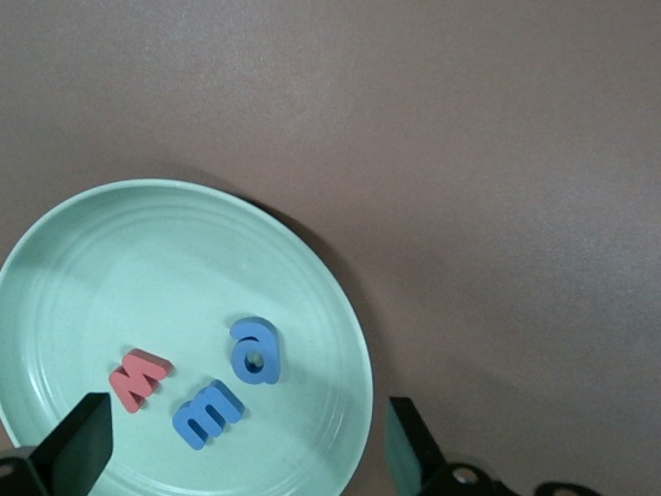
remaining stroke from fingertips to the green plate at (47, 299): 3.6 in
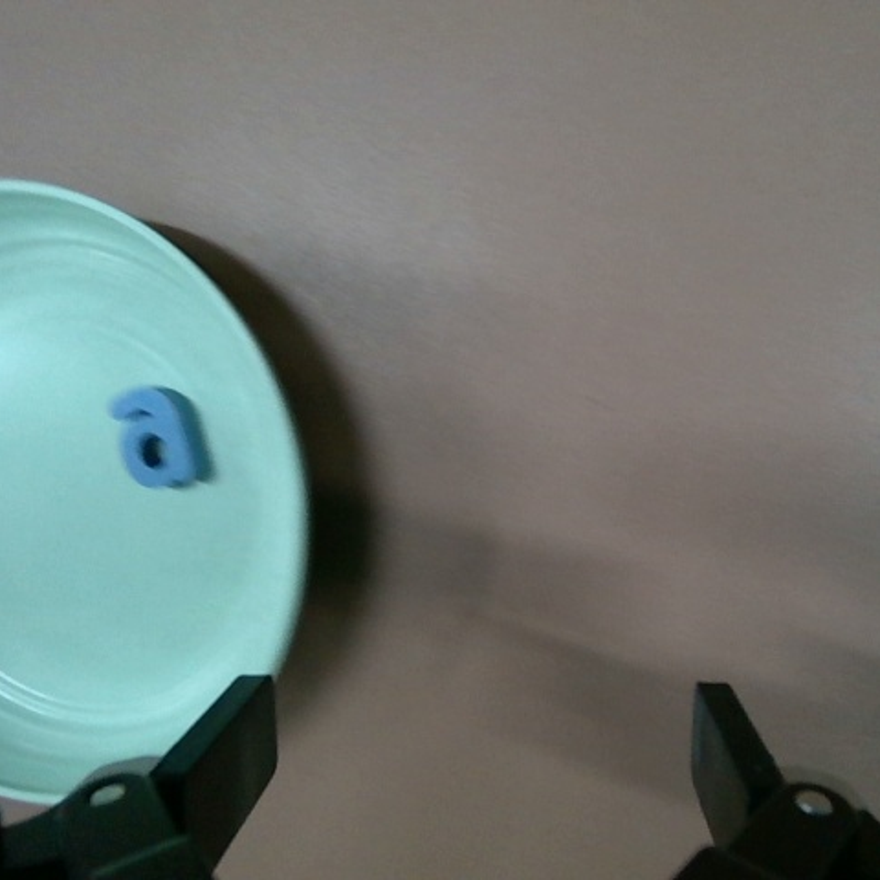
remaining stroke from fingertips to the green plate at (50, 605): 3.5 in
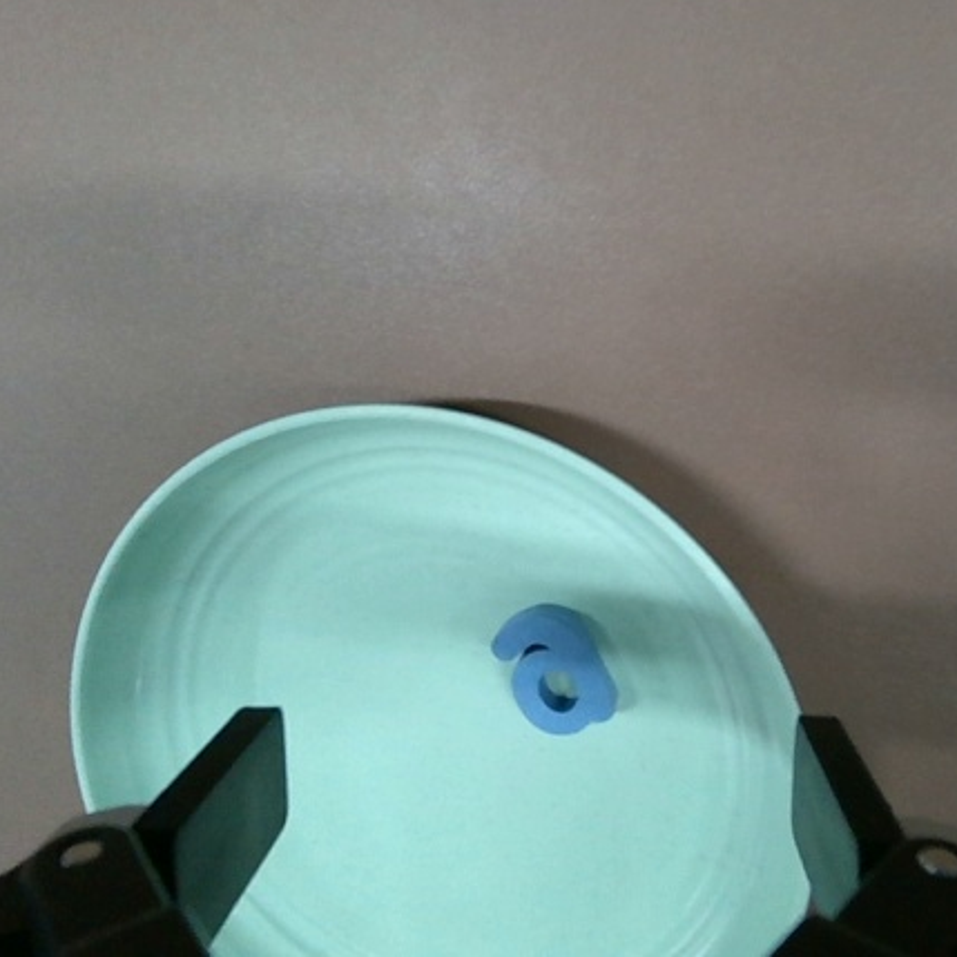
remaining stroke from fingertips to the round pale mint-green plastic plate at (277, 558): 3.0 in
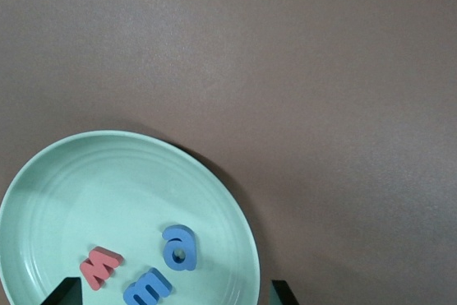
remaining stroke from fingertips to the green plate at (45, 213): 3.6 in
